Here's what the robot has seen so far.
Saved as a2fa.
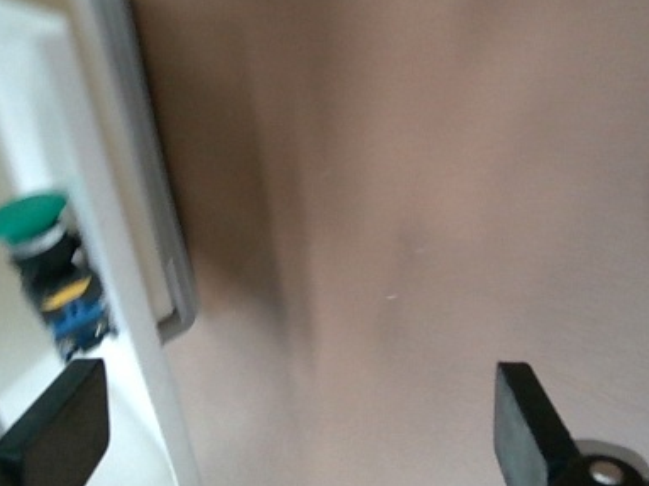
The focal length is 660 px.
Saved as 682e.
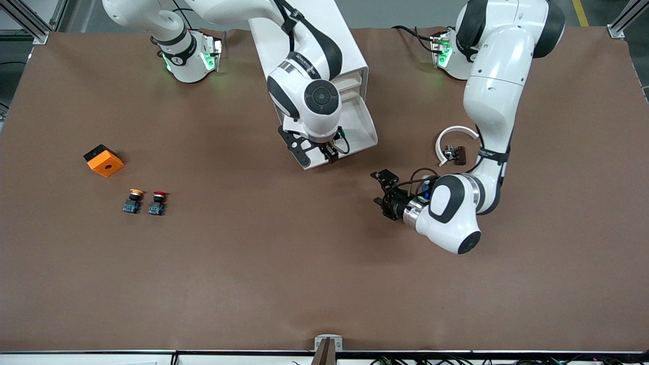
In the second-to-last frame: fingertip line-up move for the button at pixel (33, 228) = 13.6cm left, then 1.3cm up.
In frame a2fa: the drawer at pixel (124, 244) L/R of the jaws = Left.
